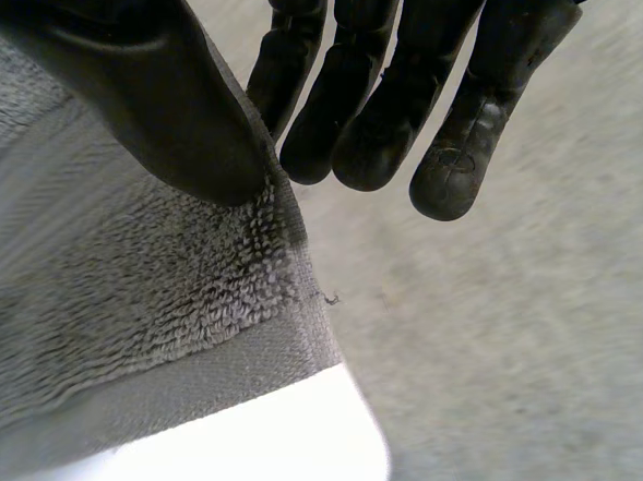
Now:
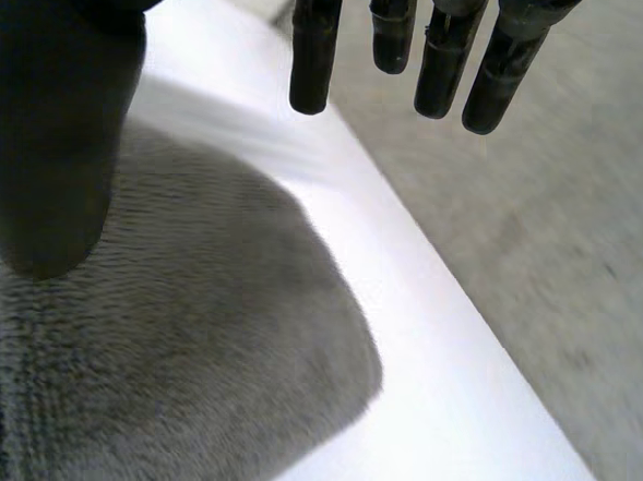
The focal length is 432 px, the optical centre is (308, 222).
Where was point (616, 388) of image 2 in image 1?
[321, 213]
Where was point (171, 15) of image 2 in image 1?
out of view
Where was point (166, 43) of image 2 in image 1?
out of view
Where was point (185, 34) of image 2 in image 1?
out of view
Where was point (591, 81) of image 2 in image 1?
out of view
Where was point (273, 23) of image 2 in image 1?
out of view
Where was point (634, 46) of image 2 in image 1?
out of view
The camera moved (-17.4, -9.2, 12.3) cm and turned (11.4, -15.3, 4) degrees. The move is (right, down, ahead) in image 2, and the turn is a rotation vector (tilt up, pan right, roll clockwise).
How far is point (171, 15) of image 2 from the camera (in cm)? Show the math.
Same point in image 1: out of view, so can't triangulate
Depth ~ 58.0 cm
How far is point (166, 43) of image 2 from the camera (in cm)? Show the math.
Same point in image 1: out of view, so can't triangulate
Depth ~ 51.7 cm
